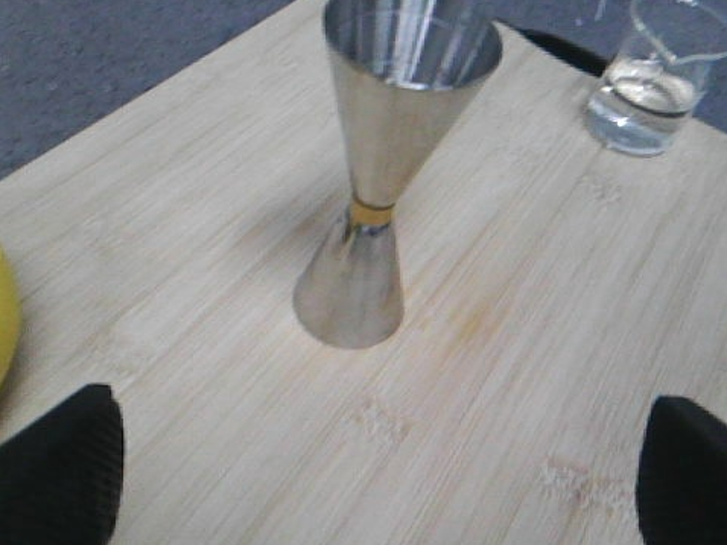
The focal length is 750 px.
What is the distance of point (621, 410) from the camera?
0.861 ft

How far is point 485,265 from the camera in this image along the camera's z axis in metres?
0.298

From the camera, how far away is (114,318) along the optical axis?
0.257 m

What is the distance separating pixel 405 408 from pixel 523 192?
12.4 cm

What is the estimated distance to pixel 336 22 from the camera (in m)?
0.193

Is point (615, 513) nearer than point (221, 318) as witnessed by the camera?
Yes

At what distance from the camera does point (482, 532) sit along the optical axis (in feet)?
0.752

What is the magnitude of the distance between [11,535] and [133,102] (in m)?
0.268

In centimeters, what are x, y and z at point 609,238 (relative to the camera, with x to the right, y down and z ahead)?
(10.5, -1.5, 31.6)

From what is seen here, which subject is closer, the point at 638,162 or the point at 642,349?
the point at 642,349

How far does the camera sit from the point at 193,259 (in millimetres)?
279

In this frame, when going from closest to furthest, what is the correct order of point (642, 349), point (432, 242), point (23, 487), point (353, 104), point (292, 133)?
1. point (23, 487)
2. point (353, 104)
3. point (642, 349)
4. point (432, 242)
5. point (292, 133)

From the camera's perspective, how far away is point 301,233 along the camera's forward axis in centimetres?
29.5

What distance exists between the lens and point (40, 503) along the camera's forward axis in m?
0.090

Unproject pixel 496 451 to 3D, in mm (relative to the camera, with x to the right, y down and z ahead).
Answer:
(43, 58, 246)

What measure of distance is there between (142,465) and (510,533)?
4.37 inches

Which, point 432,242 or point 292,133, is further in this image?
point 292,133

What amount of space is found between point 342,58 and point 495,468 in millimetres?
139

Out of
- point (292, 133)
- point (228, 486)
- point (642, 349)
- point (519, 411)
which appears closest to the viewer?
point (228, 486)

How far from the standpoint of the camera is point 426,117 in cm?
18.4

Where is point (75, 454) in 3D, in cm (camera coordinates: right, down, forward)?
(-3.6, 2.3, 9.8)

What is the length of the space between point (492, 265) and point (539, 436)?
7.4 centimetres

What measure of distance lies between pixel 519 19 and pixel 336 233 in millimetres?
270
